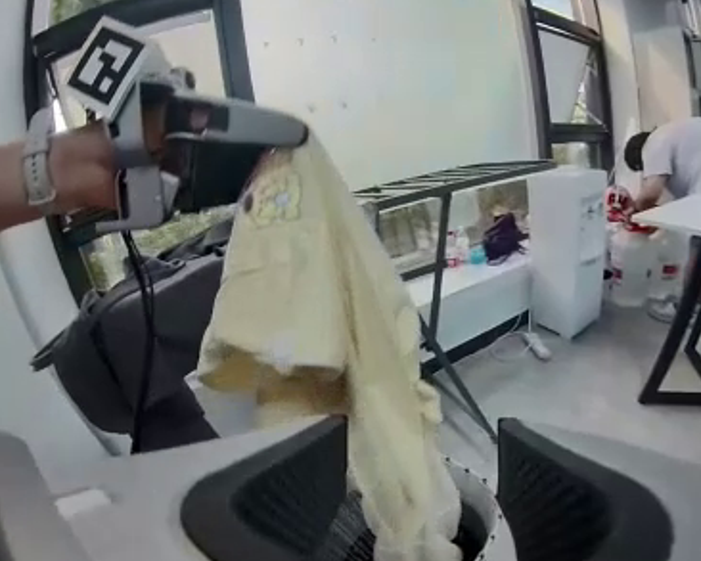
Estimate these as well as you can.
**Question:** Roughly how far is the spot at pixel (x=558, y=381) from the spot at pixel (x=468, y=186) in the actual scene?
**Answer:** 38 inches

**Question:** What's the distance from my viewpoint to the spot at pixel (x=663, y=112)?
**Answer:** 43 inches

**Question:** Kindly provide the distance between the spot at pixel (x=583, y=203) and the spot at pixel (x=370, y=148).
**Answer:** 39 inches

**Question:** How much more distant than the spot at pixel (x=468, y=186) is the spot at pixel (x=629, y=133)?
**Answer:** 34 inches

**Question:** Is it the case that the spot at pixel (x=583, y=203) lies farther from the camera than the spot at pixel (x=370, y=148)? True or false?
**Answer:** False

